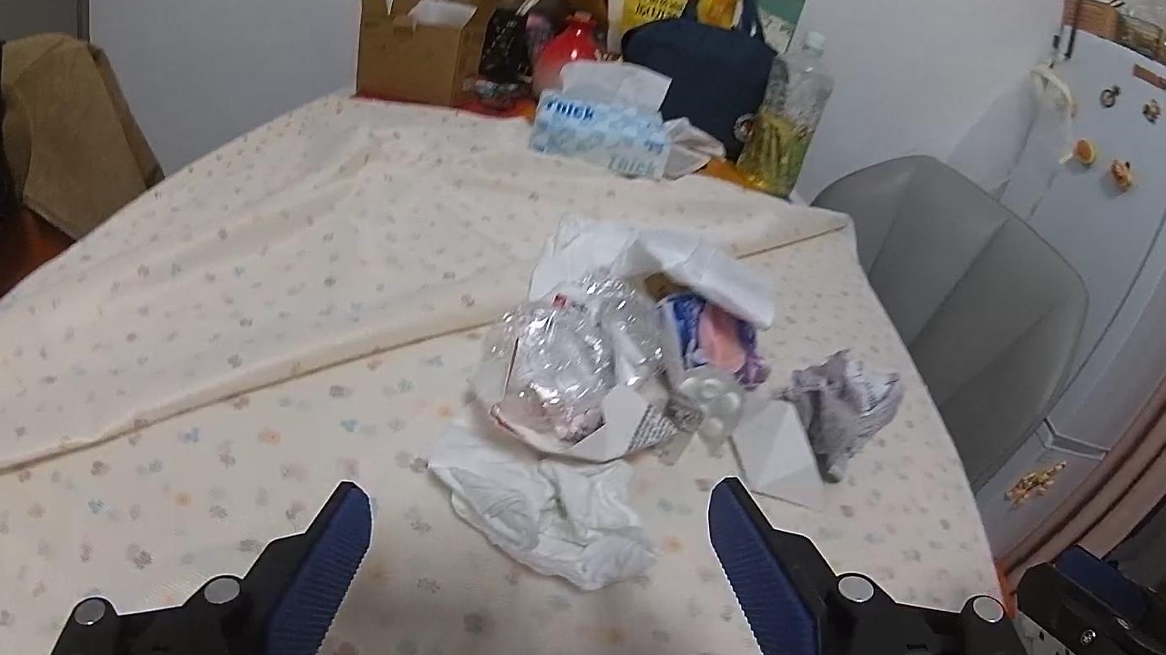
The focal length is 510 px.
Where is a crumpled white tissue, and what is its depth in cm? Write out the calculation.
Position in the image: (550, 514)
Endpoints: (448, 488), (653, 539)
Apparent span = √((653 - 448)² + (539 - 488)²) = 211 px
Physical span ≈ 8.2 cm
Depth = focal length · physical span / apparent span = 510 · 8.2 / 211 = 19.8 cm
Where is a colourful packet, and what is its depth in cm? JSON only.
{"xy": [705, 335], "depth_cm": 25.6}
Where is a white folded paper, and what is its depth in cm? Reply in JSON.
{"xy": [780, 452], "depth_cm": 22.7}
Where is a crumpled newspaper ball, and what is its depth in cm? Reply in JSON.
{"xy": [842, 406], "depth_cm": 21.2}
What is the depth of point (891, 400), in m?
0.218
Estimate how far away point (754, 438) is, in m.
0.238
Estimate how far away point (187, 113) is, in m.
1.044
